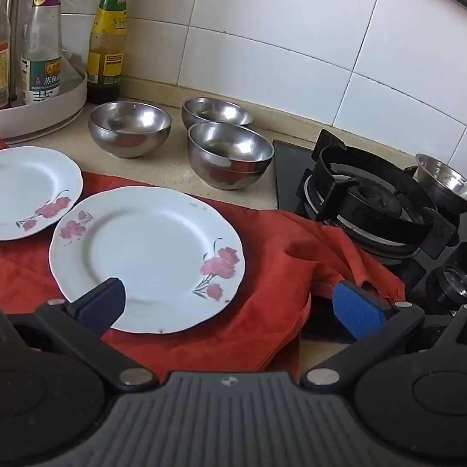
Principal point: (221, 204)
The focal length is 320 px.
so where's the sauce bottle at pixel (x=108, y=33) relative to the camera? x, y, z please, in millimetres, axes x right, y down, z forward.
[-209, -303, 472]
